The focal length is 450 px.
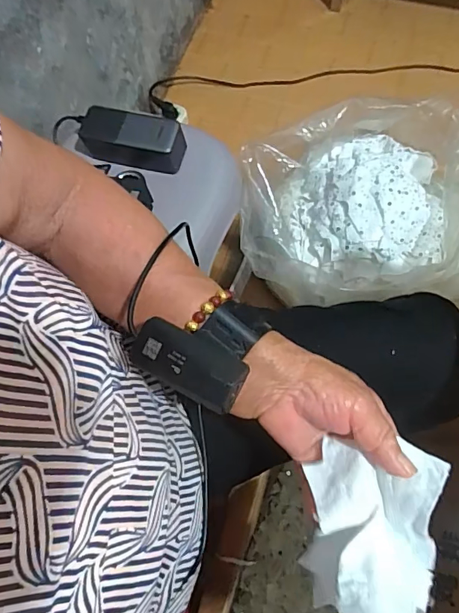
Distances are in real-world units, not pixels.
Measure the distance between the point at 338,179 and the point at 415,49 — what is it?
67.1cm

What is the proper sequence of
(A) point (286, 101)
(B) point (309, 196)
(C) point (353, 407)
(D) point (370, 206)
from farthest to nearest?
(A) point (286, 101)
(B) point (309, 196)
(D) point (370, 206)
(C) point (353, 407)

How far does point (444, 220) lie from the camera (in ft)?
1.99

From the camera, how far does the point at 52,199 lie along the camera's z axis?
304mm

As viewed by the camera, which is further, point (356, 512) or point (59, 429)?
point (356, 512)

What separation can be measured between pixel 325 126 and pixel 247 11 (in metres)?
0.64

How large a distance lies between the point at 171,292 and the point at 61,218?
9.1cm

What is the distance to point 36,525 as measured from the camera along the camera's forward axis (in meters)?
0.20

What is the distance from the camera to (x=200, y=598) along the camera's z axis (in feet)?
1.75

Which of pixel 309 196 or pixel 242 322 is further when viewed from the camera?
pixel 309 196

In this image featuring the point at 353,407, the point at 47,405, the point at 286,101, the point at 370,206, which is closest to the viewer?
the point at 47,405

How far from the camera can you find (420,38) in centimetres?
104.2

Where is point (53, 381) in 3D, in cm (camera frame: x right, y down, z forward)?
(-7.8, 3.4, 21.2)

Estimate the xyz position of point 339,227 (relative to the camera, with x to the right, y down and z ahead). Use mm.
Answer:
(159, -112, 627)

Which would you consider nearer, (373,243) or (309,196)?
(373,243)

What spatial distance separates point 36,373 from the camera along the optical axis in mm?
206

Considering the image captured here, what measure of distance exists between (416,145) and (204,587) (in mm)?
703

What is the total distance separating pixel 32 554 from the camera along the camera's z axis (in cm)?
19.3

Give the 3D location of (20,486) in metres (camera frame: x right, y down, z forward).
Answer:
(-0.083, 0.073, 0.191)

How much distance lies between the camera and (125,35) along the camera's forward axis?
2.822 ft

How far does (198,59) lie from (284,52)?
215mm

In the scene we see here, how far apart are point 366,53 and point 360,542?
3.739 ft

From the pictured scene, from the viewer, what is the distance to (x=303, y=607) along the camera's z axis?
0.59 m
